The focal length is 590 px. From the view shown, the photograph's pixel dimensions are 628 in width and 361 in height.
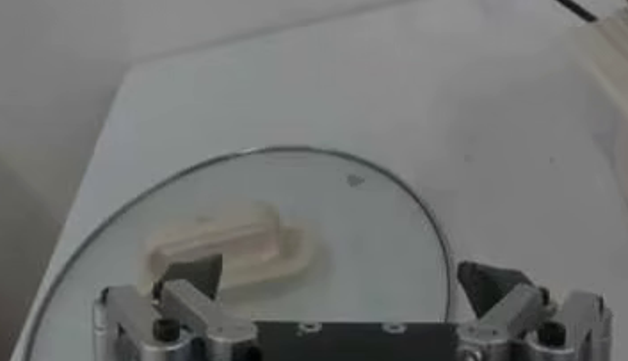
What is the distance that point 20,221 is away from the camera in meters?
0.81

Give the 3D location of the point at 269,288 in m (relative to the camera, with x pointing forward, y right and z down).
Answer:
(0.385, -0.029, 0.069)

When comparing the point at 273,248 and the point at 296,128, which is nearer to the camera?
the point at 273,248

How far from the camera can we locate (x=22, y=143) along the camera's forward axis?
2.376ft

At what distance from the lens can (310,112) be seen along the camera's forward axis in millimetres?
525

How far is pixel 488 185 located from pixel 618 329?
12.9cm

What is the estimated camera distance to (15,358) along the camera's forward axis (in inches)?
15.36

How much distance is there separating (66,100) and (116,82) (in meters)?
0.07

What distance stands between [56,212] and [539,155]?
641mm

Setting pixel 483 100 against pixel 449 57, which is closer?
pixel 483 100

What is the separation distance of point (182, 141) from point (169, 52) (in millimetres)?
178

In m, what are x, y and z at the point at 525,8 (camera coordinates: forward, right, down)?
(0.582, 0.215, -0.176)

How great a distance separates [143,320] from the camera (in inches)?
6.51

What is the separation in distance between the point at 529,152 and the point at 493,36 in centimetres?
17.0

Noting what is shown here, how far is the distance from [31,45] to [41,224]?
0.28m

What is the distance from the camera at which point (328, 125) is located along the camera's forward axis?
50.6cm

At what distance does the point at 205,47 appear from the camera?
66.2 cm

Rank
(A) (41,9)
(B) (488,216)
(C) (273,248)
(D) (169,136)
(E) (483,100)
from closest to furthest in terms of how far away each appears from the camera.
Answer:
1. (C) (273,248)
2. (B) (488,216)
3. (E) (483,100)
4. (D) (169,136)
5. (A) (41,9)

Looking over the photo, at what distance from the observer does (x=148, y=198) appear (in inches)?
18.80

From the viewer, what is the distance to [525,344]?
0.16m

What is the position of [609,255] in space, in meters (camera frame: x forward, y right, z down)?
(0.358, 0.179, 0.044)

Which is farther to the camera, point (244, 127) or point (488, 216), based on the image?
point (244, 127)

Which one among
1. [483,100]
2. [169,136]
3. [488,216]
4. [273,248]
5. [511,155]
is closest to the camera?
[273,248]
